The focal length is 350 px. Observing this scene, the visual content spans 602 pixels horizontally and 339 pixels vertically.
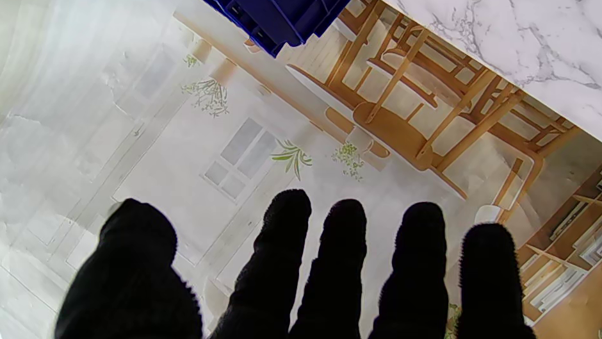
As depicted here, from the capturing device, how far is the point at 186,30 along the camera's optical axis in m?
0.696

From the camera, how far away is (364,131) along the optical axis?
676mm

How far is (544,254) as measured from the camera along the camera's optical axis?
61.0cm

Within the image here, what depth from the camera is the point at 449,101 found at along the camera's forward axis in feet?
2.101

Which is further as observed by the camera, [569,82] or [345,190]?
[345,190]

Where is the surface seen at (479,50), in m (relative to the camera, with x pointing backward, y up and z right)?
(-0.379, 0.128, 0.193)

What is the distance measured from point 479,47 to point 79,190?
0.747 m

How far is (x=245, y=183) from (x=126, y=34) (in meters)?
0.376

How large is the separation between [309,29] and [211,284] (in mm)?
551

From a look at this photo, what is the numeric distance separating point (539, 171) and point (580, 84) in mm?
363

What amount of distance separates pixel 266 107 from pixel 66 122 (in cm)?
41.4

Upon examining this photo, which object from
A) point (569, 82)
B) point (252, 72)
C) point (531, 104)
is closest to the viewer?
point (569, 82)

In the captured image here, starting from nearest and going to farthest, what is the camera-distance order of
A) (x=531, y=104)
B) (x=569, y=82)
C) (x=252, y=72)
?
(x=569, y=82)
(x=531, y=104)
(x=252, y=72)

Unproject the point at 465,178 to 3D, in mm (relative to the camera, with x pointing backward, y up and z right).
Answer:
(-649, -17, 308)

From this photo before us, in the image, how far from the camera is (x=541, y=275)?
61.0 cm

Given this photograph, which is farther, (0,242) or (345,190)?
(0,242)

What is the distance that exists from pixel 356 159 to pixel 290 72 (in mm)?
215

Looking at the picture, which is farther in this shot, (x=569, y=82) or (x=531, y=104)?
(x=531, y=104)

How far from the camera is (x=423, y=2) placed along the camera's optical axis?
0.375 m

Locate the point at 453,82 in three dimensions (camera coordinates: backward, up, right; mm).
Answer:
(-633, 155, 276)

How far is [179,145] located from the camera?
703 mm

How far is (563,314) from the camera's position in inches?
23.52

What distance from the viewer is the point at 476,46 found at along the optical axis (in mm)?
375
